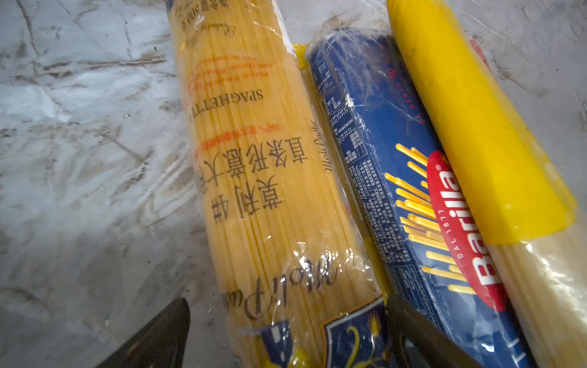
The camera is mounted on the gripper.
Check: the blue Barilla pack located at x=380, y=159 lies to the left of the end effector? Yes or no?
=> no
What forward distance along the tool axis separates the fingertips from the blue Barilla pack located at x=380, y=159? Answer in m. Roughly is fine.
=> Looks like 0.05 metres.
